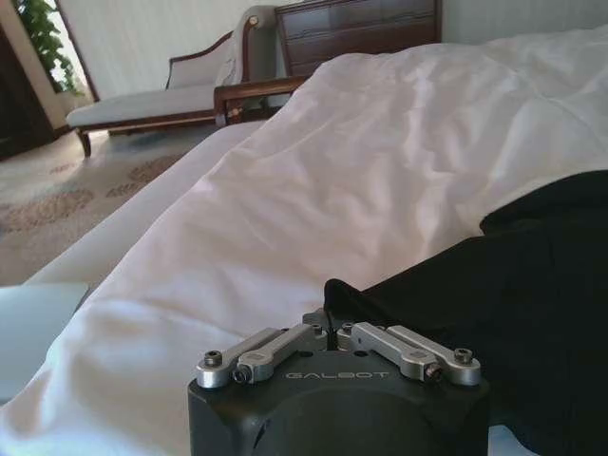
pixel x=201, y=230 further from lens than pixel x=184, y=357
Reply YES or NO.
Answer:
YES
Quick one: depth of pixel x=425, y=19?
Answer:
244.7 centimeters.
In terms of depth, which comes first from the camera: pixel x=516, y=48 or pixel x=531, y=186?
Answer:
pixel x=531, y=186
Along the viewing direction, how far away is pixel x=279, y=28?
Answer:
Estimated at 263.9 centimeters.
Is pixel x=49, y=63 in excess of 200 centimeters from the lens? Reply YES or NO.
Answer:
YES
